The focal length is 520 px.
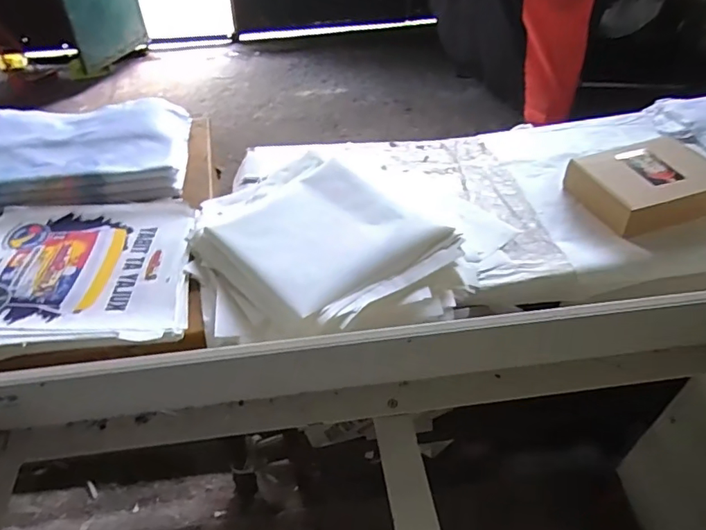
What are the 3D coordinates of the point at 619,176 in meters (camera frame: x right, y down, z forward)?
(0.561, -0.187, 1.124)

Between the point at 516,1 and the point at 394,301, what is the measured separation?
208.1 cm

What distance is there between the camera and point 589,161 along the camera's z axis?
1.16m

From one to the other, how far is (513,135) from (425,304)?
0.81 meters

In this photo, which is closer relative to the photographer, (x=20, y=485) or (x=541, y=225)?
(x=541, y=225)

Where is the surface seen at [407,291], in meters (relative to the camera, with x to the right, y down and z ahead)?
(0.093, 0.044, 0.894)

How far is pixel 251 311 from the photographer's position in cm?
88.9

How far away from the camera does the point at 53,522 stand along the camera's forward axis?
136.5cm

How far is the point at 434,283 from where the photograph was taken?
92.6cm

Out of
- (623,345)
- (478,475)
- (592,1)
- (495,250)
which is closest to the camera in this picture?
(623,345)

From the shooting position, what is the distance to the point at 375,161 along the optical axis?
127.2 cm

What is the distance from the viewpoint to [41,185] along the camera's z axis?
1.09 meters

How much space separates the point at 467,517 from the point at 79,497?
105.5 cm

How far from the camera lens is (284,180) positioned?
1112 millimetres

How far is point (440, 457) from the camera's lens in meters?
1.45

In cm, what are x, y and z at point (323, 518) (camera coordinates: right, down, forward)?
(-7.3, 61.2, 126.3)

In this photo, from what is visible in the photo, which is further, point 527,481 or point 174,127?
point 527,481

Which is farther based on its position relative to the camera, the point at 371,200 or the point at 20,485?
the point at 20,485

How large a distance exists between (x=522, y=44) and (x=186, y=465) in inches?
89.52

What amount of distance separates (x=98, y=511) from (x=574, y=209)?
4.630ft

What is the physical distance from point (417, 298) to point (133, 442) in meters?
0.48

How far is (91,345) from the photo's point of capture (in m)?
0.82

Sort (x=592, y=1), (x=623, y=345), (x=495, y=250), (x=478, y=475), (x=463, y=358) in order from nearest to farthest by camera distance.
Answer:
(x=623, y=345)
(x=463, y=358)
(x=495, y=250)
(x=478, y=475)
(x=592, y=1)
